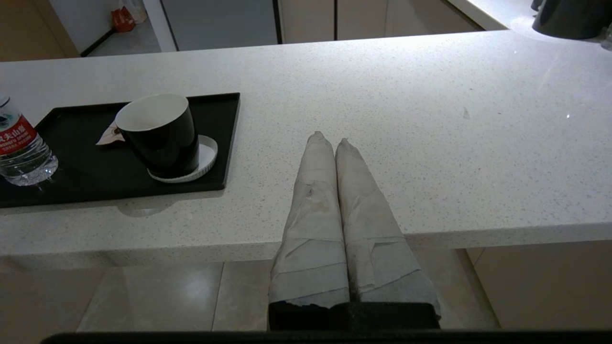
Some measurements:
Operator: Give me the width of the cup located at (154, 121), please. Report lengths in centimetres. Answer in a sentence.
Robot: I'd put it at 8.1 cm.
Operator: What size is the cup located at (154, 121) along its longest edge? Report lengths in centimetres. Answer in a sentence.
Robot: I'd put the cup located at (154, 121) at 11.5 cm.
Operator: Tell me: the cup located at (154, 121) or the matte black tray located at (101, 173), which is nearer the camera? Answer in a sentence.
Robot: Pretty sure it's the cup.
Operator: Camera-to-white saucer located at (209, 148) range? Report lengths in centimetres. Tell me briefly.
Robot: Somewhere near 47.2 cm.
Operator: Distance, the white saucer located at (209, 148) to the matte black tray located at (101, 173)? Report lengths in centimetres. Answer in a sentence.
Robot: It comes to 16.5 cm.
